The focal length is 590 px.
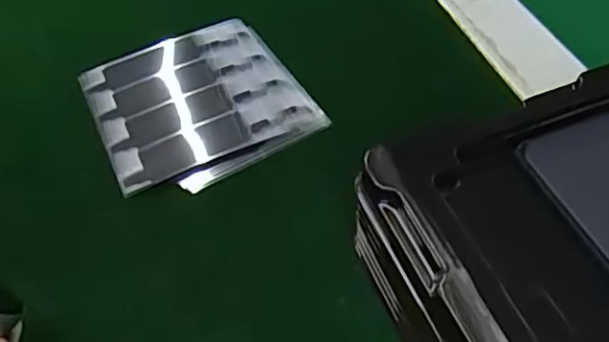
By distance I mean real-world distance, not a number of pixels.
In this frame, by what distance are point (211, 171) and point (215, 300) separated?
0.061 meters

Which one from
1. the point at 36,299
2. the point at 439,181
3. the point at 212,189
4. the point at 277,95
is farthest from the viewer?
the point at 277,95

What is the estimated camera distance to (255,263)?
244 millimetres

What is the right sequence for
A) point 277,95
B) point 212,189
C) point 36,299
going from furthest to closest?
point 277,95
point 212,189
point 36,299

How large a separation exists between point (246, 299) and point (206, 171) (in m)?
0.063

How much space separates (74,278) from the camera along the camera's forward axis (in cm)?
23.9

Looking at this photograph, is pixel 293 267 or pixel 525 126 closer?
pixel 525 126

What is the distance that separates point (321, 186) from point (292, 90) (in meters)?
0.061

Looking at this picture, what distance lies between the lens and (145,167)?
26.6 centimetres

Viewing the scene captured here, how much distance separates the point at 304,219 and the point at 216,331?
5.7cm

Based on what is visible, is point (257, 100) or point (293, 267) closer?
point (293, 267)

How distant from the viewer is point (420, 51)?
348 millimetres

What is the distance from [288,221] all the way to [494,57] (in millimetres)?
145

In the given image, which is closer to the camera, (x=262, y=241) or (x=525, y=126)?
(x=525, y=126)

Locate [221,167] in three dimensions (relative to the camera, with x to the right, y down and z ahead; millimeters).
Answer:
(-38, -2, 270)

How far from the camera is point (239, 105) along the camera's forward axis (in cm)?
28.4

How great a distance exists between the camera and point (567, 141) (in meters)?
0.206

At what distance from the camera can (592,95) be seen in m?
0.216

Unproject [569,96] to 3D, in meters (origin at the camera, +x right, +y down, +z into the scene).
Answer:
(0.099, -0.028, 0.216)

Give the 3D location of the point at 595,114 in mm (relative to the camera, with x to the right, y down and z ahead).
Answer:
(108, -21, 213)

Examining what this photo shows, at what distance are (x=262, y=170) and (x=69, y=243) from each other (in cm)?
8.6

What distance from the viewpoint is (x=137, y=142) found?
277 mm

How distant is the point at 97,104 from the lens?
0.291 meters
